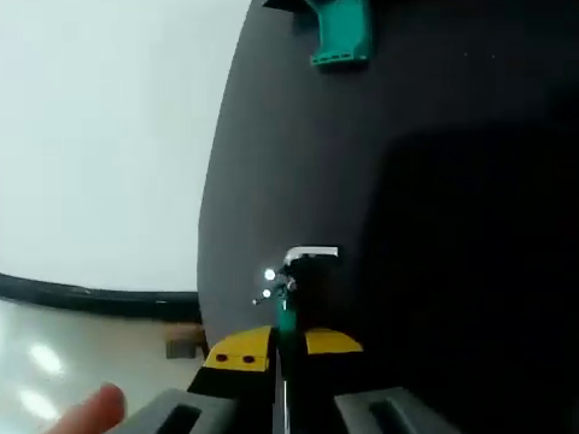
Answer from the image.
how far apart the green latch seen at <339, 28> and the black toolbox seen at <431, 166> 82 mm
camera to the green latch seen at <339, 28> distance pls 98 mm
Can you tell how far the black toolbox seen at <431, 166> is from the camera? 71 mm
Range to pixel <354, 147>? 104 mm
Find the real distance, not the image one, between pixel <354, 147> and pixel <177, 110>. 371 mm
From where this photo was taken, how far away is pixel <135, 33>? 276 mm
